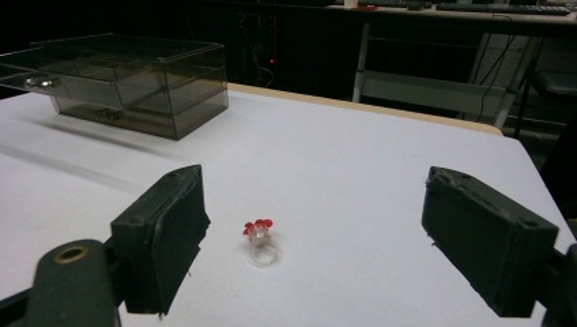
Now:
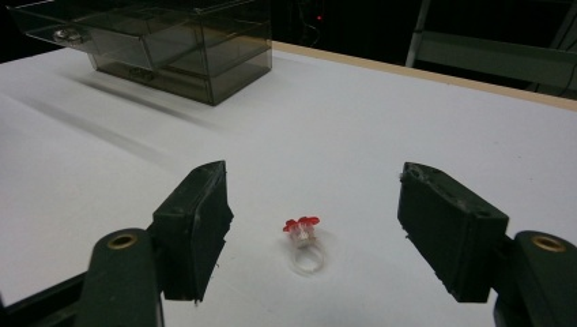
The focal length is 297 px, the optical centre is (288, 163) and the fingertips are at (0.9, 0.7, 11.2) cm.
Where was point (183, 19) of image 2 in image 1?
[148, 66]
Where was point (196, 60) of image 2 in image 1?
[159, 101]
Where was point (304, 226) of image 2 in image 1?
[260, 227]
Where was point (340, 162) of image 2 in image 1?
[291, 179]
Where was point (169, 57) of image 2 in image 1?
[136, 99]
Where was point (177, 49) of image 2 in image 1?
[143, 92]
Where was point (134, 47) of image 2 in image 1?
[104, 90]
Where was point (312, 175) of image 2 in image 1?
[266, 190]
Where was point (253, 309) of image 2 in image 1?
[221, 296]
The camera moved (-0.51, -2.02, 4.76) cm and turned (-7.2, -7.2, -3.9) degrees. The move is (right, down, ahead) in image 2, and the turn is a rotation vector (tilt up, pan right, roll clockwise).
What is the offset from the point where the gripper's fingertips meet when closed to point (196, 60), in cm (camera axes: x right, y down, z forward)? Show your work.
Match in image 1: (159, 101)
Lens distortion: small
Corrected for the turn = (159, 101) rotated by (7.2, 7.2, 3.9) degrees = (203, 57)
Shift in x = 203 - 196 = 7 px, too small to triangulate
Estimated depth ≈ 32.0 cm
Right of the camera = (x - centre x) * depth / focal length = (196 - 288) * 32.0 / 297 = -9.9 cm
Down from the camera = (y - centre y) * depth / focal length = (60 - 163) * 32.0 / 297 = -11.1 cm
From the fingertips = (right, down, depth) - fingertips = (-9.9, -11.1, 32.0) - (0.9, 0.7, 11.2) = (-10.8, -11.8, 20.8) cm
Between the fingers? no
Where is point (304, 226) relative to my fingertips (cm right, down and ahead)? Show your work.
Match in image 1: (260, 227)
Lens distortion: small
Corrected for the turn = (260, 227) rotated by (7.2, 7.2, 3.9) degrees = (295, 188)
Shift in y = 188 - 226 = -38 px
Pixels from centre = 188 - 163 = 25 px
Depth = (focal length * move down - pixels from centre * move ahead) / shift = (297 * (-2.02) - 25 * 4.76) / (-38) = (-599.94 - 119) / (-38) = -718.94 / (-38) = 18.9 cm
Right of the camera = (x - centre x) * depth / focal length = (304 - 288) * 18.9 / 297 = 1.0 cm
Down from the camera = (y - centre y) * depth / focal length = (226 - 163) * 18.9 / 297 = 4.0 cm
From the fingertips = (right, down, depth) - fingertips = (1.0, 4.0, 18.9) - (0.9, 0.7, 11.2) = (0.1, 3.3, 7.7) cm
Between the fingers? no
